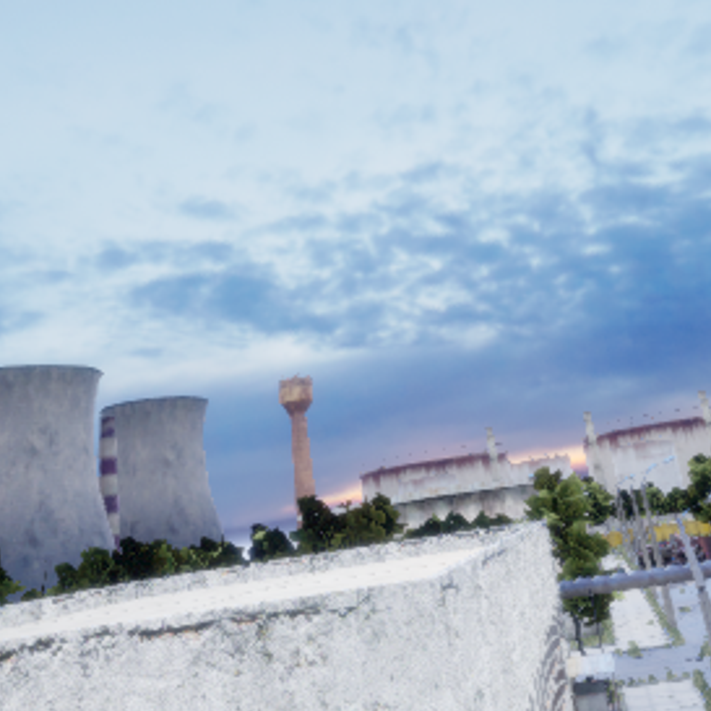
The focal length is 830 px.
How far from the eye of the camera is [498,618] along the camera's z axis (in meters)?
15.0

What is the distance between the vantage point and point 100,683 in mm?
11236

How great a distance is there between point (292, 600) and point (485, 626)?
157 inches

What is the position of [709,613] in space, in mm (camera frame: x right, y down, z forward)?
(13721, 9590, 32553)

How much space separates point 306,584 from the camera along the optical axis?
2811cm

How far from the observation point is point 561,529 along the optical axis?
136 feet

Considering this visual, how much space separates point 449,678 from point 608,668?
22.2 m

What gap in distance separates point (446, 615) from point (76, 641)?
465 centimetres

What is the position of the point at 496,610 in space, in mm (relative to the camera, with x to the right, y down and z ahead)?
(2505, 4213, 14875)

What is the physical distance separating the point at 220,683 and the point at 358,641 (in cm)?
176

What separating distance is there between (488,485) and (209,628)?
159 ft

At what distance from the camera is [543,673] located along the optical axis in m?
22.2

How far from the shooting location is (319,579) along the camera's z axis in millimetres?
30182

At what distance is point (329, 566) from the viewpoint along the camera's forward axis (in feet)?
123

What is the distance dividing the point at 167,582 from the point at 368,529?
9.33 metres

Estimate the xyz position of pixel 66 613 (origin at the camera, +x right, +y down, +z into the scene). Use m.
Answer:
(-10.64, 9.35, 34.63)

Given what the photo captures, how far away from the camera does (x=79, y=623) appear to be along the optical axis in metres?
26.6

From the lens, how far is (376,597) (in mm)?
10468
